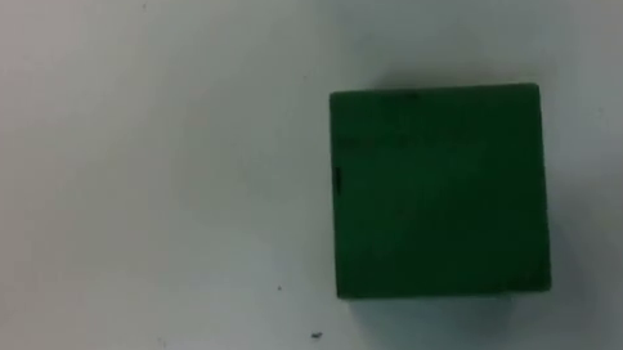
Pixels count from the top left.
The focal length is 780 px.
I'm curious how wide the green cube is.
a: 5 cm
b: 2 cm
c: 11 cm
a
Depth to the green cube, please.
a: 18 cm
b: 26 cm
a
